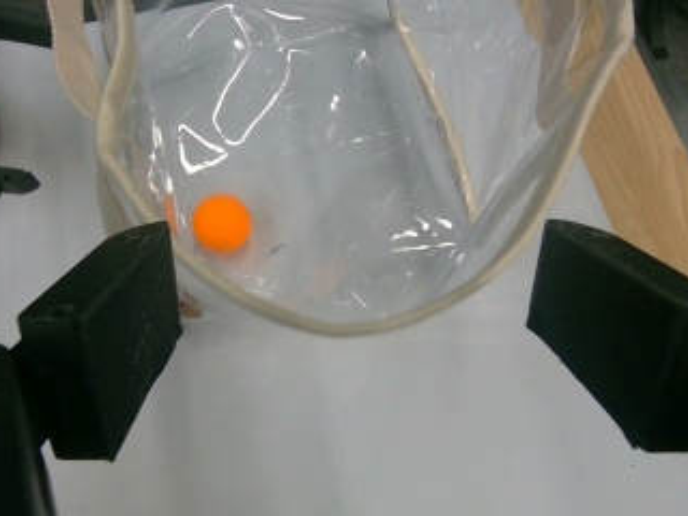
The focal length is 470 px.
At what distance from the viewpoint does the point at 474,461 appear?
0.31 m

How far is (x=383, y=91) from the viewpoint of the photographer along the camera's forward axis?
1.222 feet

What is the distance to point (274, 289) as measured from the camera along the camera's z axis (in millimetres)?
330

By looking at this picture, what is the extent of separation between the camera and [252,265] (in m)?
0.33

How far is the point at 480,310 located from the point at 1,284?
1.123ft

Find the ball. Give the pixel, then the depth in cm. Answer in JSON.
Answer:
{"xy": [222, 224], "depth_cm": 31.0}

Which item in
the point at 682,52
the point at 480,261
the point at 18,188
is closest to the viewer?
the point at 18,188

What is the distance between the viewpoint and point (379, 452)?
30.7 centimetres

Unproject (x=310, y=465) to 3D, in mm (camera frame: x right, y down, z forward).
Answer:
(-22, 135, 303)

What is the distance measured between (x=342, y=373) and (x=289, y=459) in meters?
0.07

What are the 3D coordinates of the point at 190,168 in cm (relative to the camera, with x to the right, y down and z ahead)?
(-11.7, -6.8, 35.0)

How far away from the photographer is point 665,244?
372 millimetres

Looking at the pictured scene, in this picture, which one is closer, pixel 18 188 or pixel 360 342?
pixel 18 188

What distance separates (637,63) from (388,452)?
0.39 m

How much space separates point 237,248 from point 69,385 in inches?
10.45

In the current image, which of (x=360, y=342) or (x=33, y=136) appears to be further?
(x=33, y=136)

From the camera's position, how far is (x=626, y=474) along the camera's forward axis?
311 mm

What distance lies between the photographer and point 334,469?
11.93 inches
